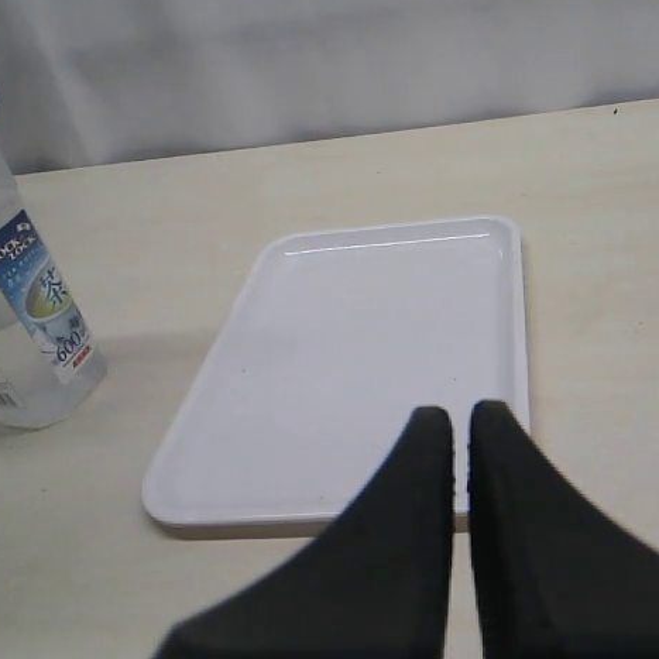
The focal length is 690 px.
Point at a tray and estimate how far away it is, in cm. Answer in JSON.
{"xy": [364, 349], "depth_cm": 43.4}
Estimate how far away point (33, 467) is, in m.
0.39
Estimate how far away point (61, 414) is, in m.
0.42
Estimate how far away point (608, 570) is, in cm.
6.6
